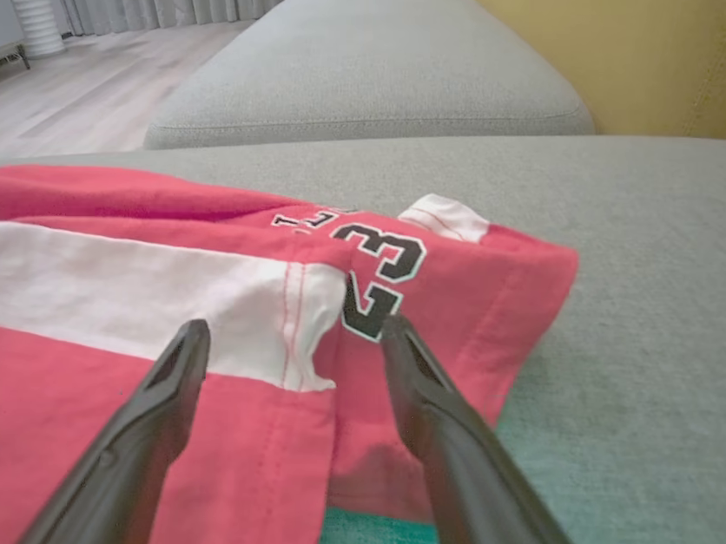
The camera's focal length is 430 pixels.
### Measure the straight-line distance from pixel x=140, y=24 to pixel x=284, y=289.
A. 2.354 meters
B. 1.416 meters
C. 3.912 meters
C

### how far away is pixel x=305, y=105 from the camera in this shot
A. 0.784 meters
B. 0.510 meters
B

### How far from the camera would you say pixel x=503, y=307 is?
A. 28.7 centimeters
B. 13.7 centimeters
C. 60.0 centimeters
B

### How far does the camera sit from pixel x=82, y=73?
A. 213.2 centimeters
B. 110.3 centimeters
A

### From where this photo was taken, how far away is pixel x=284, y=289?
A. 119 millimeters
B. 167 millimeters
A

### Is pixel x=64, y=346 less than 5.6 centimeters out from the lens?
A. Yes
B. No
B

